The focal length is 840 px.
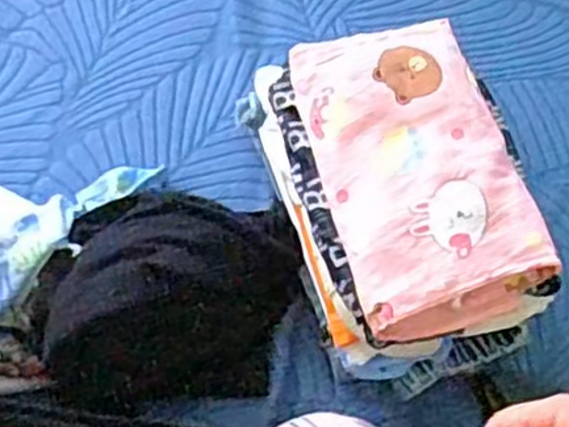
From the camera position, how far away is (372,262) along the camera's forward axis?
561mm

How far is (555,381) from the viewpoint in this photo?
0.691 meters

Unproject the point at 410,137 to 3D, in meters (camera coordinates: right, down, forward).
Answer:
(0.089, -0.054, 0.591)

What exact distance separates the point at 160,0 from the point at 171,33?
4.2 centimetres

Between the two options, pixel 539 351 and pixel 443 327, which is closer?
pixel 443 327

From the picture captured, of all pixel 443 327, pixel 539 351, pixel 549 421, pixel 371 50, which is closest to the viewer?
pixel 549 421

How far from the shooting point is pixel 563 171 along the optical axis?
78.6 cm

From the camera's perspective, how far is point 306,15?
2.800 ft

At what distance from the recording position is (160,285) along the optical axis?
673 mm

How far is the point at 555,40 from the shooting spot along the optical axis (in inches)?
33.61

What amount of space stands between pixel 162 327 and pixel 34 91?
30.4 cm

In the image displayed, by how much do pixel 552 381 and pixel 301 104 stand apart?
1.006 ft

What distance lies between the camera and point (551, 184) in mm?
781

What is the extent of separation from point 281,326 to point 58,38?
382 mm

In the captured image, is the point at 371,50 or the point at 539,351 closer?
the point at 371,50

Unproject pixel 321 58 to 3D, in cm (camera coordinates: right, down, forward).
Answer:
(2.8, -11.7, 63.5)

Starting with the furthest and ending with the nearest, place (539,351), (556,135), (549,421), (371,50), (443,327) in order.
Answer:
(556,135) → (539,351) → (371,50) → (443,327) → (549,421)

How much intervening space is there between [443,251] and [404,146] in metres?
0.083

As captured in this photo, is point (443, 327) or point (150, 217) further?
point (150, 217)

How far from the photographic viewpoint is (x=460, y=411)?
678 mm

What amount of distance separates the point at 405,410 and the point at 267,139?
0.249 meters

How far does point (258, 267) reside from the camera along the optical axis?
0.699 meters

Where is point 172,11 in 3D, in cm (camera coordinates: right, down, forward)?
(-11.4, -20.6, 85.7)
